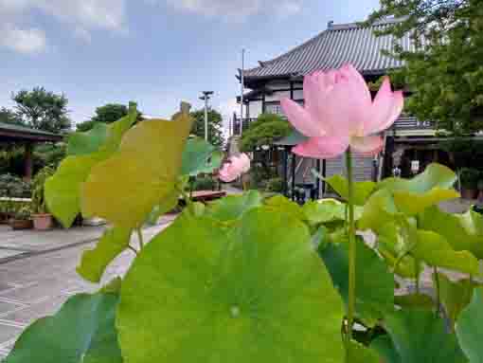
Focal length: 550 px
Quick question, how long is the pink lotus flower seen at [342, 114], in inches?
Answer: Best guess, 8.3 in.
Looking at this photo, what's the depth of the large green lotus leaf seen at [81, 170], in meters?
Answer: About 1.067 m from the camera.
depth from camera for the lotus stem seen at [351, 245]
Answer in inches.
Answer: Somewhere near 40.3 in.
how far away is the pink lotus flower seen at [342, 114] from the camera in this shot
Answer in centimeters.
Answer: Looks like 101.8 cm.
